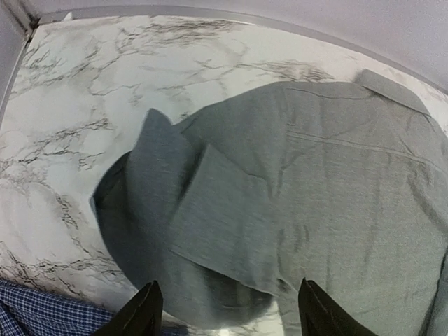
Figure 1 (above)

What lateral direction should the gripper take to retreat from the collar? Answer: left
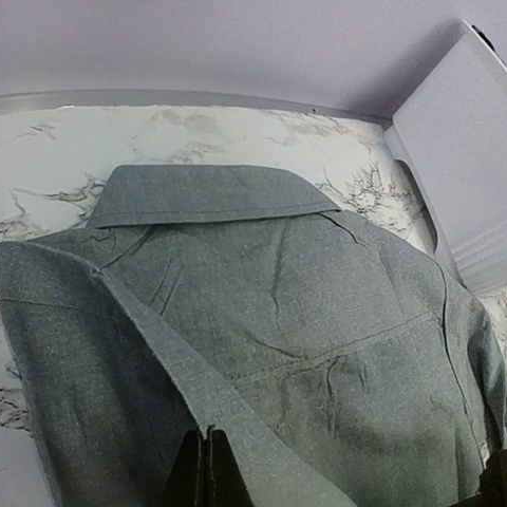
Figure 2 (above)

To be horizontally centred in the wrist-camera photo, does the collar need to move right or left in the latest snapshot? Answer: right
